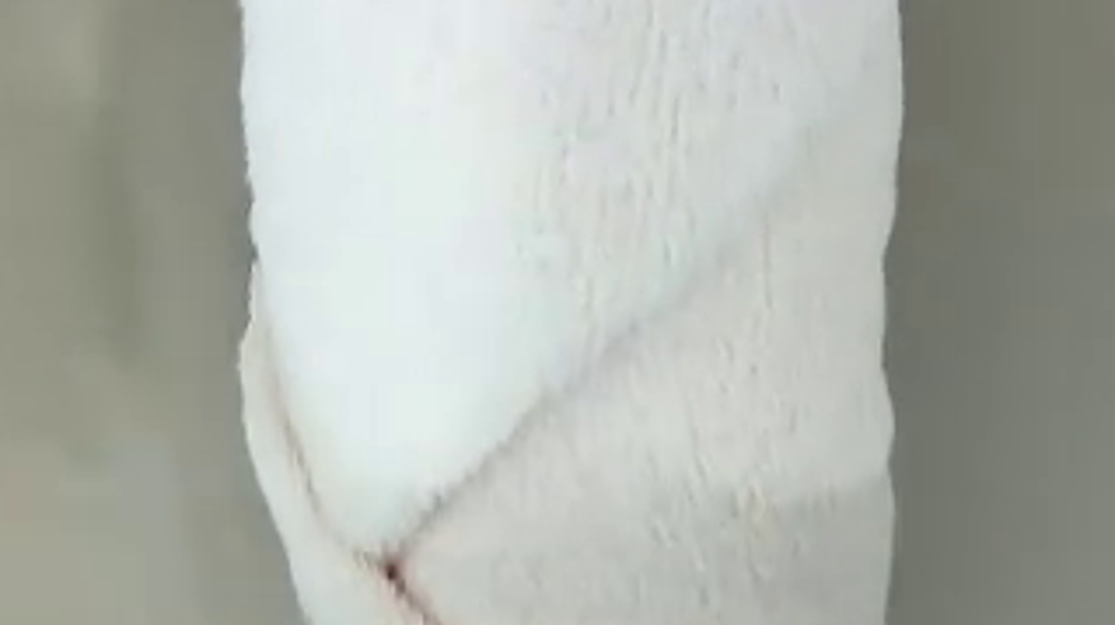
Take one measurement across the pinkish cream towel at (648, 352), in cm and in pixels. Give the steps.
Actual span: about 7.1 cm
Edge pixels: (242, 352), (882, 352)
Span in pixels = 882 - 242 = 640 px
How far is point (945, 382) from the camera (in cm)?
19.0
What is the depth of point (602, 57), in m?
0.110
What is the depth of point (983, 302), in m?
0.186
